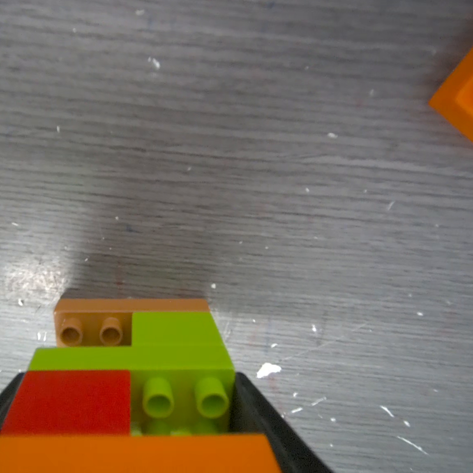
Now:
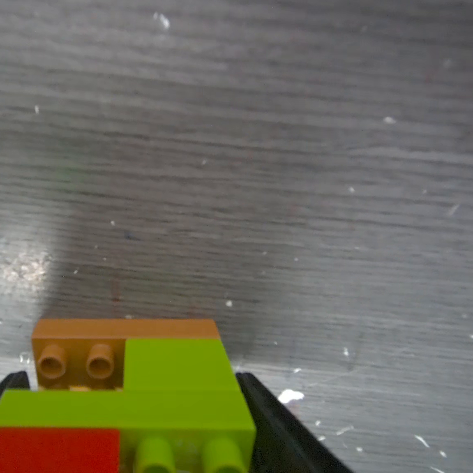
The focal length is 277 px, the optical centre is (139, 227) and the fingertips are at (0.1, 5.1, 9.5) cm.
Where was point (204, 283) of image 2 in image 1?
[192, 268]
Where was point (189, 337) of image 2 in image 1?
[184, 310]
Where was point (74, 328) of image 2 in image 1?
[89, 304]
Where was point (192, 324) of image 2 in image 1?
[185, 301]
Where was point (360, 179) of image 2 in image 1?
[313, 181]
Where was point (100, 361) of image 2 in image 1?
[111, 330]
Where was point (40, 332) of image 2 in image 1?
[61, 308]
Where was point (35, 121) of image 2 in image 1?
[56, 138]
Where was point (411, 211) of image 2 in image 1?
[357, 206]
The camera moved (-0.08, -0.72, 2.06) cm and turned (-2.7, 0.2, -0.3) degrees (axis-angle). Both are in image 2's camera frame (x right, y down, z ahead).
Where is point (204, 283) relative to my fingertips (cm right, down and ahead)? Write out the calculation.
In image 1: (192, 268)
Lens distortion: small
With the camera's turn undone = (192, 268) rotated by (2.7, -0.2, 0.3) degrees = (191, 255)
Disparity in y = 255 − 283 = -28 px
Pixels from centre = 255 − 227 = 28 px
Depth = (focal length × move down − pixels from centre × move ahead) ÷ disparity = (277 × (-0.72) − 28 × 2.06) ÷ (-28) = (-199.44 − 57.68) ÷ (-28) = -257.12 ÷ (-28) = 9.2 cm
Right of the camera ≈ 2.2 cm
Down from the camera ≈ 1.7 cm
From the fingertips = (right, down, depth) − fingertips = (2.2, 1.7, 9.2) − (0.1, 5.1, 9.5) = (2.1, -3.4, -0.3) cm
Between the fingers? no
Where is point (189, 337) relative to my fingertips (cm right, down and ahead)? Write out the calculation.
In image 1: (184, 310)
Lens distortion: small
With the camera's turn undone = (184, 310) rotated by (2.7, -0.2, 0.3) degrees = (182, 296)
Disparity in y = 296 − 337 = -41 px
Pixels from centre = 296 − 227 = 69 px
Depth = (focal length × move down − pixels from centre × move ahead) ÷ disparity = (277 × (-0.72) − 69 × 2.06) ÷ (-41) = (-199.44 − 142.14) ÷ (-41) = -341.58 ÷ (-41) = 8.3 cm
Right of the camera ≈ 1.5 cm
Down from the camera ≈ 3.1 cm
From the fingertips = (right, down, depth) − fingertips = (1.5, 3.1, 8.3) − (0.1, 5.1, 9.5) = (1.4, -2.0, -1.2) cm
Between the fingers? no
